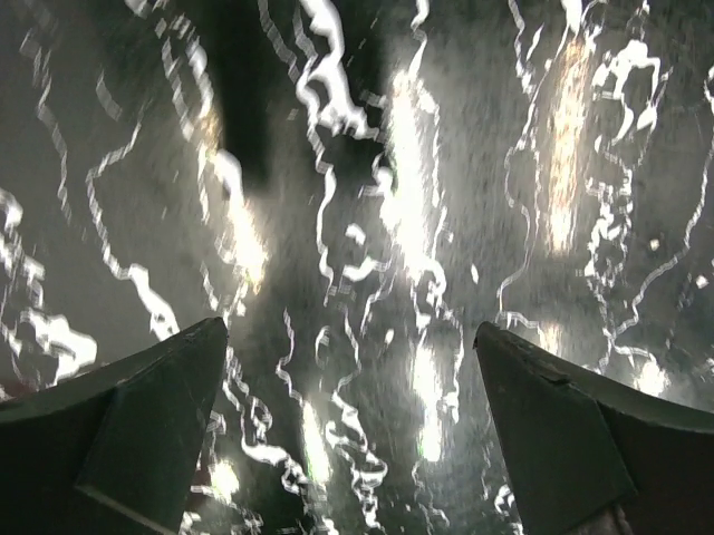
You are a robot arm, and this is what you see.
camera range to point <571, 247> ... 0.234 meters
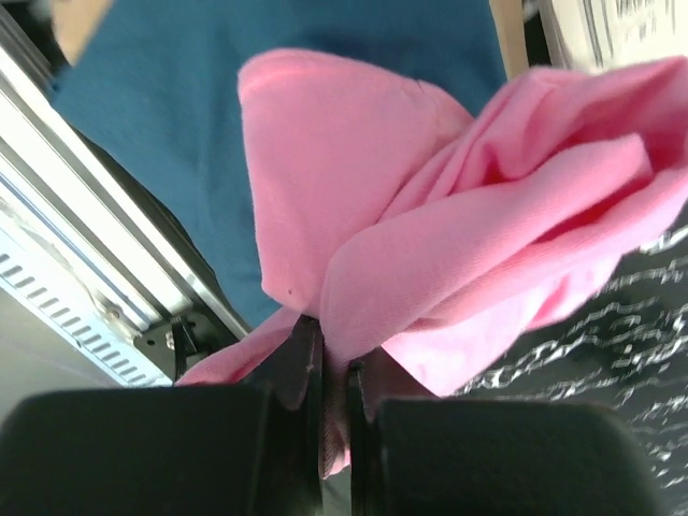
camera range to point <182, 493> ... 0.031 meters
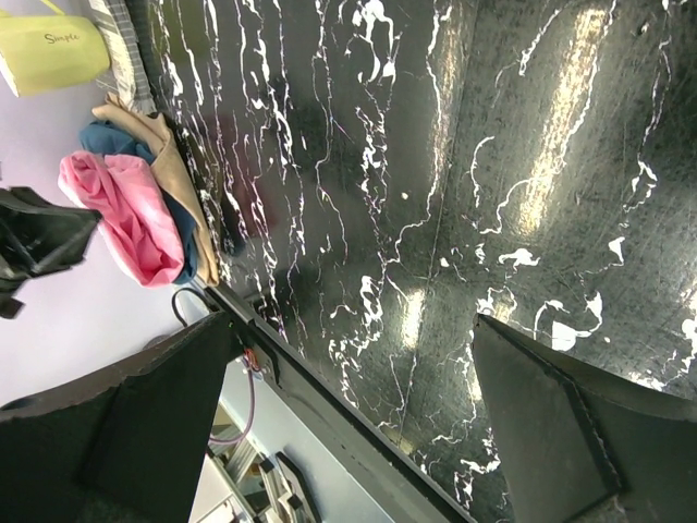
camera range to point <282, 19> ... 0.281 meters
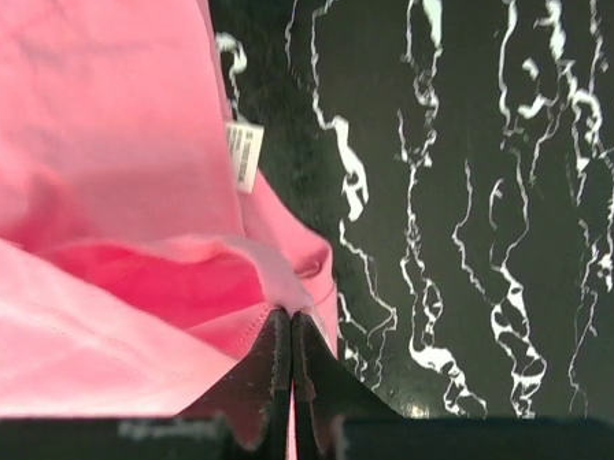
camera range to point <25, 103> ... 0.209 meters
